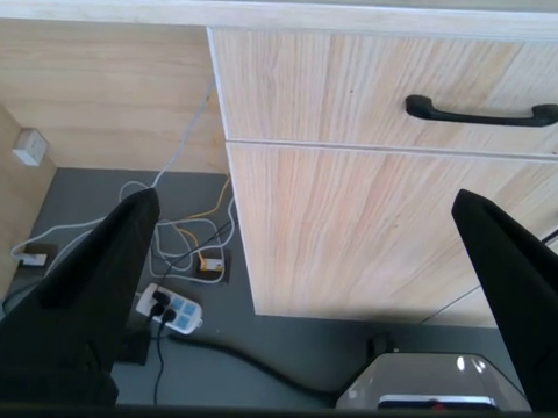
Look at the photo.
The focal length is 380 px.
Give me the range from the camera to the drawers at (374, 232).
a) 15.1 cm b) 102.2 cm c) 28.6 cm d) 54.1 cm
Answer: d
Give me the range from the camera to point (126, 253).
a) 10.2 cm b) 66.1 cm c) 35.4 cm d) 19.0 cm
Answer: a
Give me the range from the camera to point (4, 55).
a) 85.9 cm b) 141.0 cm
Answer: a
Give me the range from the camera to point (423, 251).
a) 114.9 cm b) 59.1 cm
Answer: b
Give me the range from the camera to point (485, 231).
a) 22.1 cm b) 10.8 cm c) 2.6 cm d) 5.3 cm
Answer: b
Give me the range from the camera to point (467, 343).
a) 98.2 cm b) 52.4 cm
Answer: a
